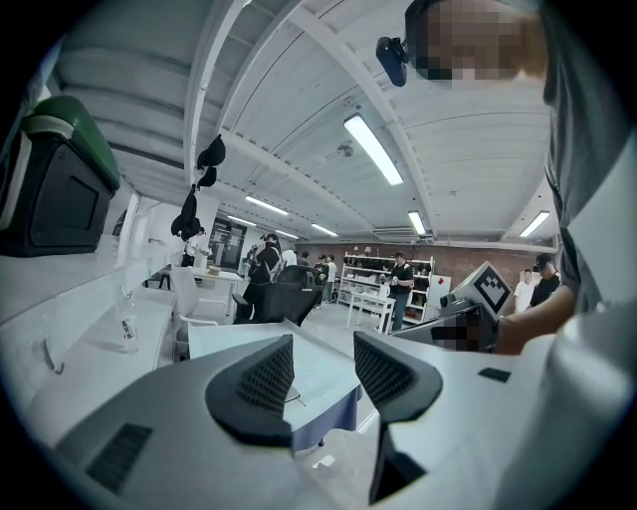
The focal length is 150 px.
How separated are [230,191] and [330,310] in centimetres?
450.7

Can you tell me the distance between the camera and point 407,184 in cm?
233.7

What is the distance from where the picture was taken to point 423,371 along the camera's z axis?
0.148 ft

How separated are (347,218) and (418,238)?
7.383ft

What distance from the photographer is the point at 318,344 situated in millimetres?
812

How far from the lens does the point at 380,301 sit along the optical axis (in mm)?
2578

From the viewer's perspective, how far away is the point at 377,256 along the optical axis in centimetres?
487.3

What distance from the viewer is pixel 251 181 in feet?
10.756

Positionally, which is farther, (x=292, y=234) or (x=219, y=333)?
(x=292, y=234)

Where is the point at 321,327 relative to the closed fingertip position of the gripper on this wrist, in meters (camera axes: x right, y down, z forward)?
(0.008, 1.367, 2.779)

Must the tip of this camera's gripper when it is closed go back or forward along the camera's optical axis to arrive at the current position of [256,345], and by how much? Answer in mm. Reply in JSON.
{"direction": "back", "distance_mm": 24}

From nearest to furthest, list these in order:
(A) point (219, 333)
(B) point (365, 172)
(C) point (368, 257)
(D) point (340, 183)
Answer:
(A) point (219, 333)
(B) point (365, 172)
(D) point (340, 183)
(C) point (368, 257)

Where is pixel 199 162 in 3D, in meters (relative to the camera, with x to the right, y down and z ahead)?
(-0.742, -0.580, 0.672)

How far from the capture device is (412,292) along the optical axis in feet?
12.305

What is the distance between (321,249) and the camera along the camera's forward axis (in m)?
5.501

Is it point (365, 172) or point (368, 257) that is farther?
point (368, 257)

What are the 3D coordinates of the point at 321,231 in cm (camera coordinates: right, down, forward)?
(2.8, -92.4, 522.3)

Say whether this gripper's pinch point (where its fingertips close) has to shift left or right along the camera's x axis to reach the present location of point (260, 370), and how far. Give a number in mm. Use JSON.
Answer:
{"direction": "left", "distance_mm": 42}

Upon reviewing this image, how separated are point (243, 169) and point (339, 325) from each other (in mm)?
4072

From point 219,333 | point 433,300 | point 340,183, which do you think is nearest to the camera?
point 219,333

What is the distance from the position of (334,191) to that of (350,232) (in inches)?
81.09

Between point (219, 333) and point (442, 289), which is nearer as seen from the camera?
point (219, 333)

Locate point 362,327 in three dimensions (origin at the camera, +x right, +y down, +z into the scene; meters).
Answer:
(0.961, 1.610, 3.214)

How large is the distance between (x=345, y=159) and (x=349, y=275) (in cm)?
389.2

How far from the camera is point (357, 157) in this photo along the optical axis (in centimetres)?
206.4

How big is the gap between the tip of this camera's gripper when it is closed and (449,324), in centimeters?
16.0

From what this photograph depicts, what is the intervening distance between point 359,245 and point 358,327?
3.015m
